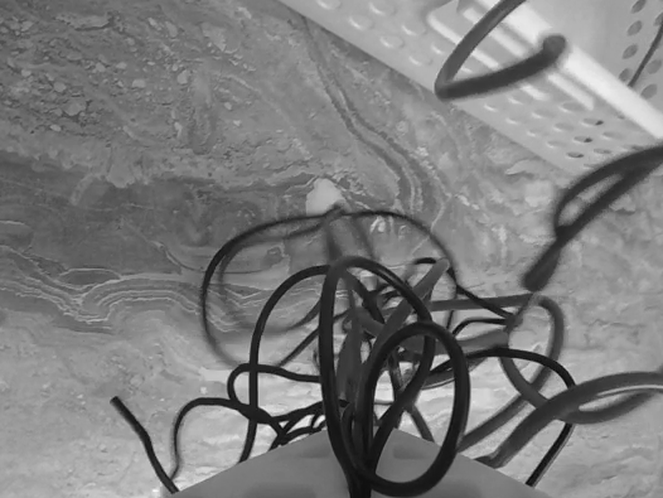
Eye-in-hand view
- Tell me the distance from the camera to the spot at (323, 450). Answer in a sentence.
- In camera coordinates, the spot at (323, 450) has a depth of 80 mm.
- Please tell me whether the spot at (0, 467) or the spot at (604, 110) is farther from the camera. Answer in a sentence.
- Out of the spot at (0, 467) and the spot at (604, 110), the one further from the camera is the spot at (604, 110).
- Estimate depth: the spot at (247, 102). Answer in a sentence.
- The spot at (247, 102) is at a depth of 195 mm.
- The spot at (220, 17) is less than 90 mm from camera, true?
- no
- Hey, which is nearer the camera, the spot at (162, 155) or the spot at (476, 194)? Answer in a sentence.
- Comparing the spot at (162, 155) with the spot at (476, 194), the nearer to the camera is the spot at (162, 155).
